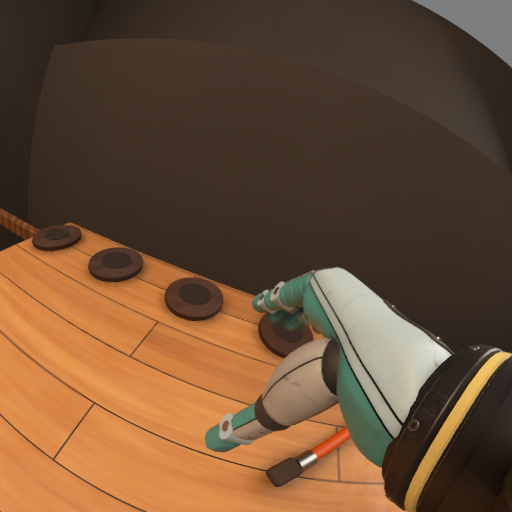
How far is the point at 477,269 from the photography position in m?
0.769

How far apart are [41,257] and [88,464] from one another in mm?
515

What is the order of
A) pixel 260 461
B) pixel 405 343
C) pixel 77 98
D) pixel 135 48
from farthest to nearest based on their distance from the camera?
pixel 77 98
pixel 135 48
pixel 260 461
pixel 405 343

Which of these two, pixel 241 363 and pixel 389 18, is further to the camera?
pixel 389 18

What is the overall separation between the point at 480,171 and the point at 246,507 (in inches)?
43.06

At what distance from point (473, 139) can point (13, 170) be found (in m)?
3.296

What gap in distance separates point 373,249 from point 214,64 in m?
0.805

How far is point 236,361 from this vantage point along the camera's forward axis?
457 mm

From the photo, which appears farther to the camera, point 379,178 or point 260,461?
point 379,178

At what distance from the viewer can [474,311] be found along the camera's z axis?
0.828 m

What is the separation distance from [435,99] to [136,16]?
2.161 meters

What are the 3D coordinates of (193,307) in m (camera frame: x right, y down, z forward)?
(-0.132, 0.108, 0.534)

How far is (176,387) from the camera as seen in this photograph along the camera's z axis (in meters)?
0.362

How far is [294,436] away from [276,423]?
31.2 cm

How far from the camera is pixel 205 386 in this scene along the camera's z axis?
38.3 centimetres

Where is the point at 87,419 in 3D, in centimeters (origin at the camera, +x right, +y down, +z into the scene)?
(-22.5, 21.8, 25.2)

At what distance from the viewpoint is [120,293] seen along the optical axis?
514 mm

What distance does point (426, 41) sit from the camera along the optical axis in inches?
40.63

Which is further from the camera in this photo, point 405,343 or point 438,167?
point 438,167

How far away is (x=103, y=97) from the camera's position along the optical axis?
0.756 meters

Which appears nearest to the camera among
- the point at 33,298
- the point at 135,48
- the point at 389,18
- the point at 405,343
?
the point at 405,343

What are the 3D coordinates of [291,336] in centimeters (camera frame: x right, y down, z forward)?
(7.6, 17.3, 54.4)

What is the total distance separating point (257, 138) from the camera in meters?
0.753
